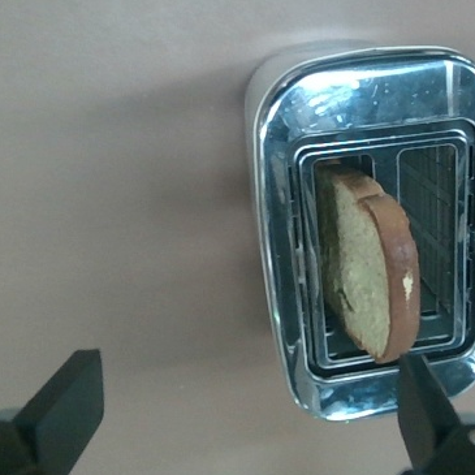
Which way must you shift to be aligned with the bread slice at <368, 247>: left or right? right
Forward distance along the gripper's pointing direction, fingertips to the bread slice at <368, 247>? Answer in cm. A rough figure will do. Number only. 12
